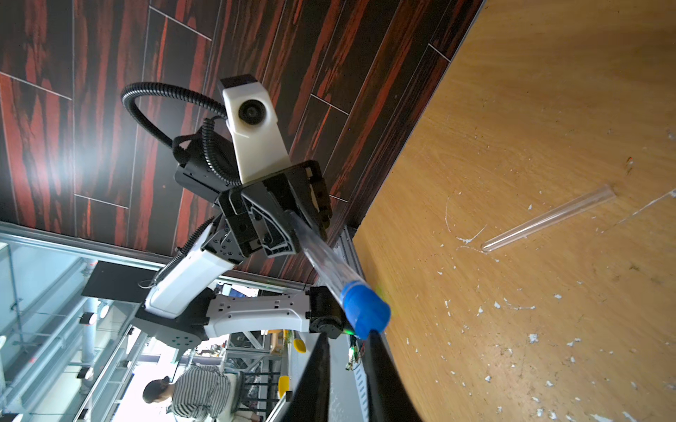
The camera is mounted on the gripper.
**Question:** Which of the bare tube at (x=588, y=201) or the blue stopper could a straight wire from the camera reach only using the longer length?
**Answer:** The bare tube.

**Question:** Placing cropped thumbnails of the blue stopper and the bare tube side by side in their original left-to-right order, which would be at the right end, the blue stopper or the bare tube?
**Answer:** The bare tube.

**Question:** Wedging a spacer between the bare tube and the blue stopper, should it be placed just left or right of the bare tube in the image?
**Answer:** Left.

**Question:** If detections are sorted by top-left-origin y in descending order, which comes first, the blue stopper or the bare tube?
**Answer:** The blue stopper.

